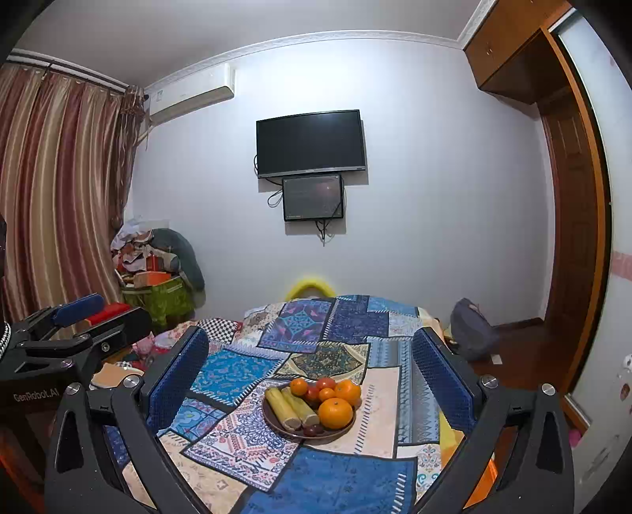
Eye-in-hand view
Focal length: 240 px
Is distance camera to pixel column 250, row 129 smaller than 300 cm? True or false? True.
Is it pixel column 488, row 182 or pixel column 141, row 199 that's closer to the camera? Pixel column 488, row 182.
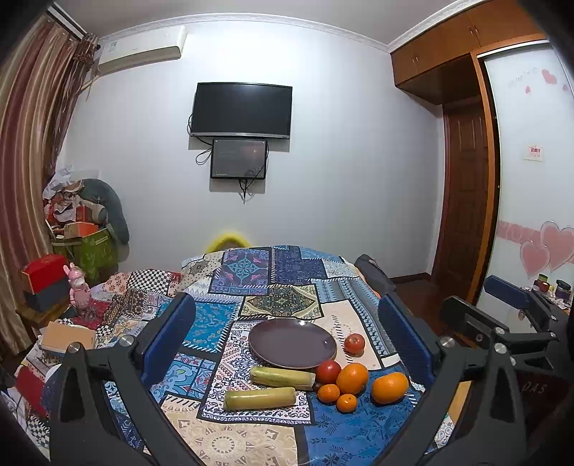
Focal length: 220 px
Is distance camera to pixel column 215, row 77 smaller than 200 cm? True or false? True.
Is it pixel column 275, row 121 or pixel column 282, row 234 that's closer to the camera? Pixel column 275, row 121.
